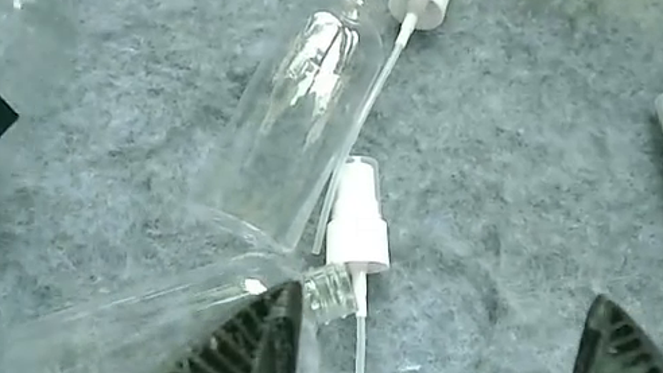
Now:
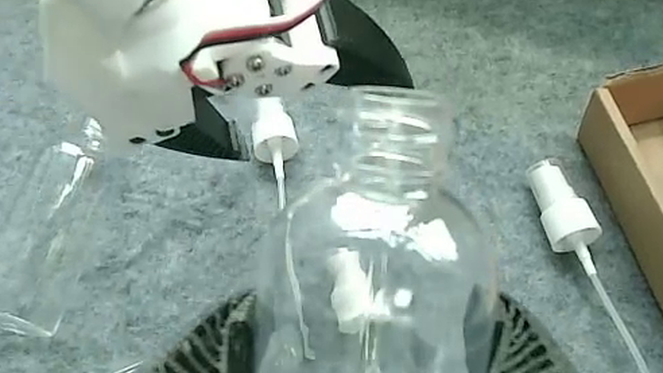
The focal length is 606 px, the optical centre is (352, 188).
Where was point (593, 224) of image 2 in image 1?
out of view
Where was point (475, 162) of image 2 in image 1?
[590, 76]
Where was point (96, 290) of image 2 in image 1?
[111, 183]
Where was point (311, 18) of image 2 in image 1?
out of view
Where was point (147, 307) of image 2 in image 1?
[170, 211]
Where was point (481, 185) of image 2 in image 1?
[594, 106]
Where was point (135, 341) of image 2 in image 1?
[154, 249]
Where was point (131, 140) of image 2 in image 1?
moved
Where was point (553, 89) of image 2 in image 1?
out of view
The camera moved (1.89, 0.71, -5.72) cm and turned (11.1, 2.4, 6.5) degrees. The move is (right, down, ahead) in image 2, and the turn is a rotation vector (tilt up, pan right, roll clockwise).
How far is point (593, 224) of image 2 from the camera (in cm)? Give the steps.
In image 1: out of view, so can't triangulate
Depth ≈ 27.1 cm
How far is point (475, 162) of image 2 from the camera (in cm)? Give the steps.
In image 1: (590, 76)
Lens distortion: small
With the camera's turn undone = (590, 76) rotated by (-11.1, -2.4, -6.5) degrees = (550, 171)
Shift in x = 550 - 475 = 75 px
Pixels from centre = 550 - 352 = 198 px
Depth = (focal length * move right - pixels from centre * move ahead) / shift = (606 * 1.89 - 198 * (-5.72)) / 75 = (1145.34 - (-1132.56)) / 75 = 2277.9 / 75 = 30.4 cm
